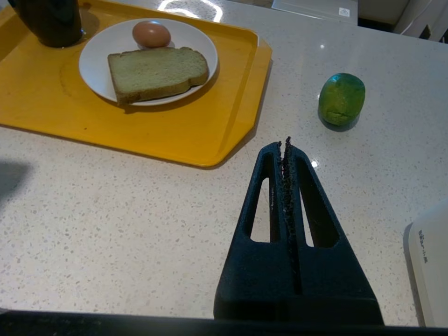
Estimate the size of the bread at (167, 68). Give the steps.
Actual size ≈ 13.5 cm
Edge pixels: (112, 80), (206, 61)
Apparent size = √((206 − 112)² + (80 − 61)²) = 96 px
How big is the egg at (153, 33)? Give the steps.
Actual size ≈ 5.5 cm
Edge pixels: (132, 35), (169, 32)
Apparent size = √((169 − 132)² + (35 − 32)²) = 37 px
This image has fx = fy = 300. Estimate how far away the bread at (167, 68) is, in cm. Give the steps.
Depth = focal length × actual size ÷ apparent size = 300 × 13.5 ÷ 96 = 42.2 cm
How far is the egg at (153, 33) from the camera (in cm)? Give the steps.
Depth = focal length × actual size ÷ apparent size = 300 × 5.5 ÷ 37 = 44.6 cm
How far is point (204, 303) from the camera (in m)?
0.302
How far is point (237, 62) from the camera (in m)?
0.505
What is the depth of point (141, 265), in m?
0.317
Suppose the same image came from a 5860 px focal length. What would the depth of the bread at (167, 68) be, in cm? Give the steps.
Depth = focal length × actual size ÷ apparent size = 5860 × 13.5 ÷ 96 = 824.1 cm
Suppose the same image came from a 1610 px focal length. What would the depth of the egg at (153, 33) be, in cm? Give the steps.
Depth = focal length × actual size ÷ apparent size = 1610 × 5.5 ÷ 37 = 239.3 cm
